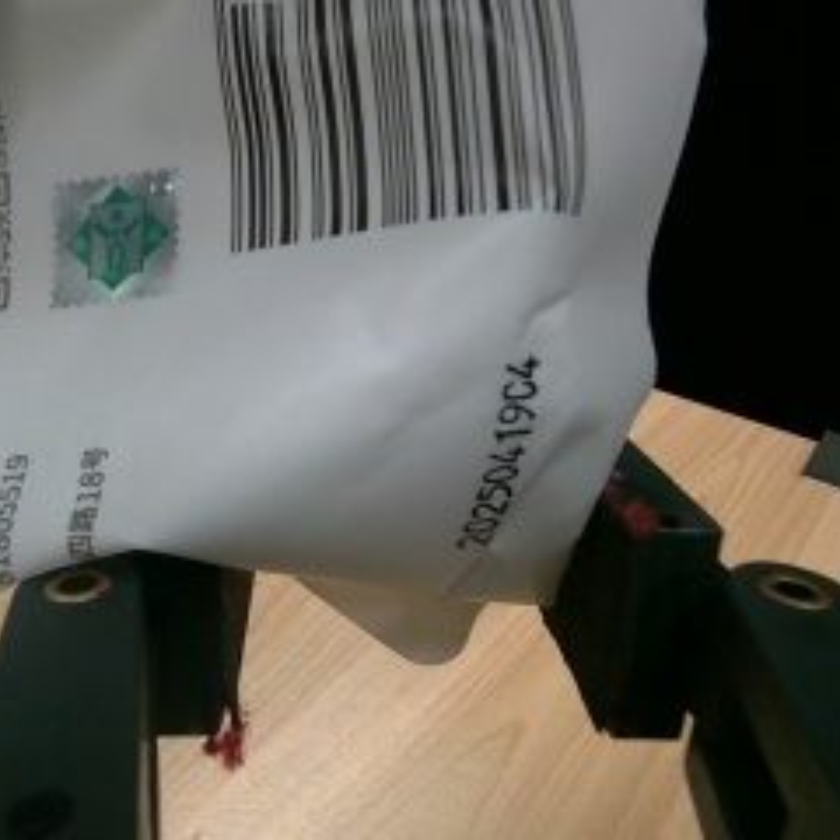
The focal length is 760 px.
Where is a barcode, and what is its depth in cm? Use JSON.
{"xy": [404, 99], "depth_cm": 6.0}
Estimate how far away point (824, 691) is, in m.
0.05
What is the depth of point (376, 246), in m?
0.06
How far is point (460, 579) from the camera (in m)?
0.07
